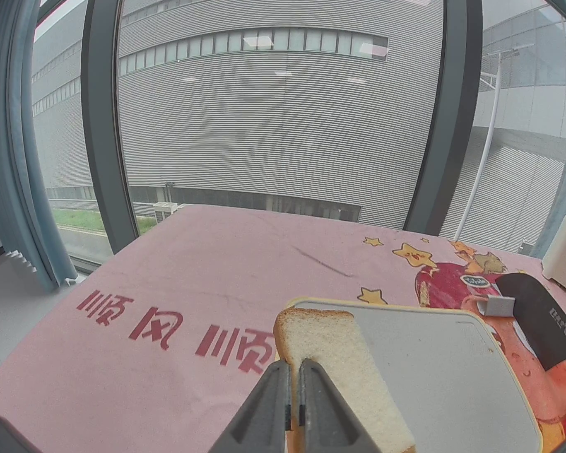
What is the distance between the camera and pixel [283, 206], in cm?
89.9 cm
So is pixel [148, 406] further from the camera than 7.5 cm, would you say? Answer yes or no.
Yes
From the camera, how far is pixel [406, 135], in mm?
694 mm
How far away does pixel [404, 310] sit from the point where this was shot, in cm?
22.6 cm
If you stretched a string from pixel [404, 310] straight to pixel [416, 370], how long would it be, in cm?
8.6 cm
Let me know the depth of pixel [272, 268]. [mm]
295 mm
